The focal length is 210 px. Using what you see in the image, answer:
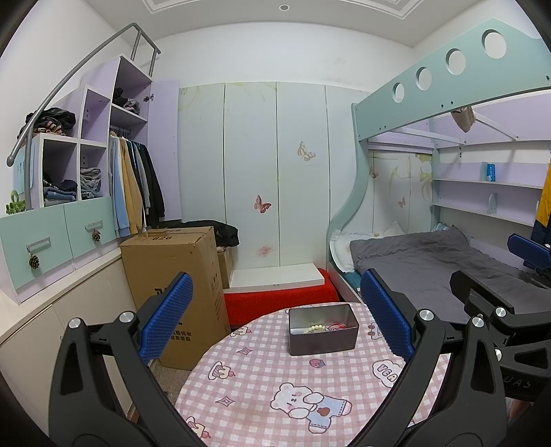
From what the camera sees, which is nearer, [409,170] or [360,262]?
[360,262]

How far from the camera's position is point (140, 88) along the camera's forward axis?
1.229m

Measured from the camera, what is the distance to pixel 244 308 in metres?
1.266

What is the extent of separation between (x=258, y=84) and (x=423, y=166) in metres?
1.608

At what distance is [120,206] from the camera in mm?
911

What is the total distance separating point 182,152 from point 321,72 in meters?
1.270

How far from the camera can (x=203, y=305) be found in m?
0.882

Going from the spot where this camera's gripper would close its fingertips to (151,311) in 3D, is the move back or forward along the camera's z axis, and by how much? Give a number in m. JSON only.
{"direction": "back", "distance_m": 0.057}

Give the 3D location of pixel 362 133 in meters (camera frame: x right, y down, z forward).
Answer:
(0.634, -0.576, 1.414)

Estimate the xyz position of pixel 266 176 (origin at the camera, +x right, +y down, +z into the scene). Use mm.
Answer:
(-76, -257, 1524)

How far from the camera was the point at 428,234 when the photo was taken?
1349mm

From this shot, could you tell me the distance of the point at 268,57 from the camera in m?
1.388

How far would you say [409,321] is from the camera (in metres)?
0.063

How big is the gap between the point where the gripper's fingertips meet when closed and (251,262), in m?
1.529

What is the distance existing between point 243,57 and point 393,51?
1.484 metres

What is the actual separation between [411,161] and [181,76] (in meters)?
2.083

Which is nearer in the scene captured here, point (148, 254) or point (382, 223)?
point (148, 254)

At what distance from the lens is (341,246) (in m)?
1.508

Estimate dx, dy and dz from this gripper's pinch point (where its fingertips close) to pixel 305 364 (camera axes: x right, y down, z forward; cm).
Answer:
(5.6, 26.7, 20.6)

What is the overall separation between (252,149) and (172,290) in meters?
1.484

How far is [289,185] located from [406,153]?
1091mm

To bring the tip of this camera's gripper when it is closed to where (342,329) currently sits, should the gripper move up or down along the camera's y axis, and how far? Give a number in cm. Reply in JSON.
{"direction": "down", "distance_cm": 19.5}

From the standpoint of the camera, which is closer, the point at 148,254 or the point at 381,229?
the point at 148,254

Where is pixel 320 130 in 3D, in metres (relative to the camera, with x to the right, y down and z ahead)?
(0.330, -0.614, 1.507)

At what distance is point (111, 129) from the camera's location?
101.7 cm

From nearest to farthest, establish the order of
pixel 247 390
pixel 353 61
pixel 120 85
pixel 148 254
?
pixel 247 390, pixel 148 254, pixel 120 85, pixel 353 61

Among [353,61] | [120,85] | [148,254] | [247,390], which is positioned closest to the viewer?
[247,390]
